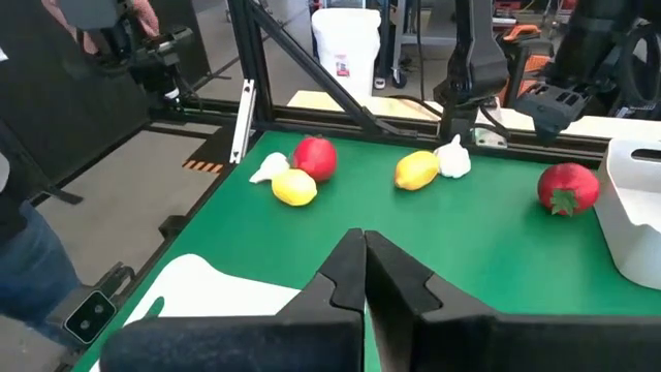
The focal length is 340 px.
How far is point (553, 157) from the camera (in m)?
0.54
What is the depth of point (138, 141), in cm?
232.4
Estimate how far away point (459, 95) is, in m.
0.51
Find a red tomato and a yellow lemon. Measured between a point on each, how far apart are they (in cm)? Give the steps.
Red tomato: pixel (568, 185), depth ≈ 42.8 cm
Yellow lemon: pixel (292, 184), depth ≈ 47.4 cm
Offset across the image ≈ 36.0 cm
Depth offset = 47.4 - 42.8 = 4.6 cm
Distance = √(offset across the image² + depth offset²) = √(36.0² + 4.6²) = 36.3 cm
